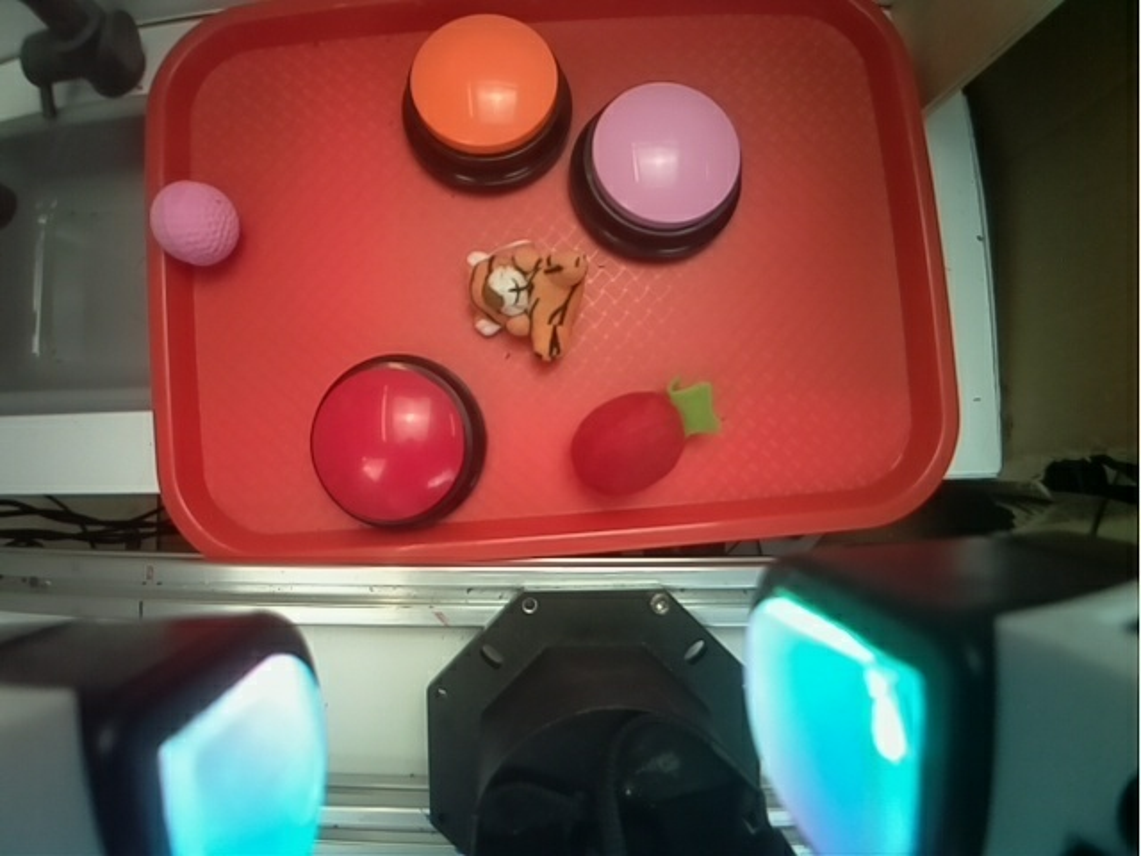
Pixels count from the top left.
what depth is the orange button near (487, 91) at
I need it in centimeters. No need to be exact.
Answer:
28 cm
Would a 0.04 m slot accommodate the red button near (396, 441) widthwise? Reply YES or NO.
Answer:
NO
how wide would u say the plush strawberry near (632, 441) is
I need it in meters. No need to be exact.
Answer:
0.04 m
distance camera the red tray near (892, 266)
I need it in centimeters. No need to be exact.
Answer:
31 cm
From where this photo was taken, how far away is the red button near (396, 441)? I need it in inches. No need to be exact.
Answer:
10 in
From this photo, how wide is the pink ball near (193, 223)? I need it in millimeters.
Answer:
41 mm
